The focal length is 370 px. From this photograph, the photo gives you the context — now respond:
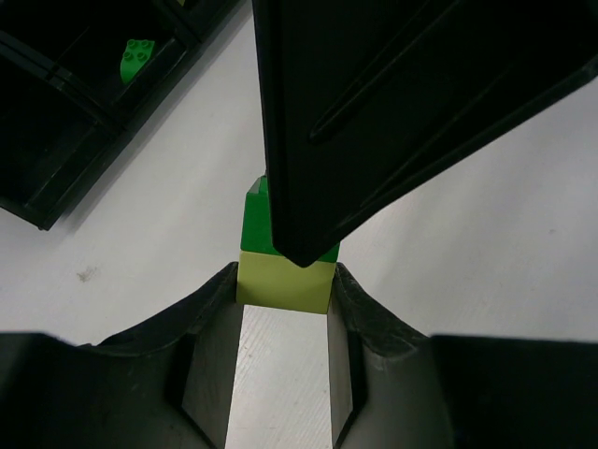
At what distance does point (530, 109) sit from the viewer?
2.54 inches

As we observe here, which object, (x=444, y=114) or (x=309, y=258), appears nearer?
(x=444, y=114)

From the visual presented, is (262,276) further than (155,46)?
No

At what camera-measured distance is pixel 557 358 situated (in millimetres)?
32

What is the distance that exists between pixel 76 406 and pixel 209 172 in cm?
33.2

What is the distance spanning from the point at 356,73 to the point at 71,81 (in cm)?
33.9

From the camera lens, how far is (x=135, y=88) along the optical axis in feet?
1.155

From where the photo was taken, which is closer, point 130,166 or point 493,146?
point 493,146

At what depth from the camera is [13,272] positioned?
35.4 centimetres

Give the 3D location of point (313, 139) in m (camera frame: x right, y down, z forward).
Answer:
(0.004, -0.019, 0.079)

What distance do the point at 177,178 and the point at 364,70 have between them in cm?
32.2

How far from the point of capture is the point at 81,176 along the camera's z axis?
13.48 inches

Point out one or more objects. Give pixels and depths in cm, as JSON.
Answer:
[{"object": "pale lime brick", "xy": [281, 291], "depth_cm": 11.9}, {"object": "lime green brick", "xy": [135, 58], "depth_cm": 38.8}]

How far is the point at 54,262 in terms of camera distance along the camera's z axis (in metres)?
0.352

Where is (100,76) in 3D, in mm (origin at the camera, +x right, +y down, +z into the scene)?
(-222, -175, 411)

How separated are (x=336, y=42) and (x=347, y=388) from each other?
0.068 metres

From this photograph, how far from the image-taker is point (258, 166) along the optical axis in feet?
1.170

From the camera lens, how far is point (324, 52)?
0.227 ft
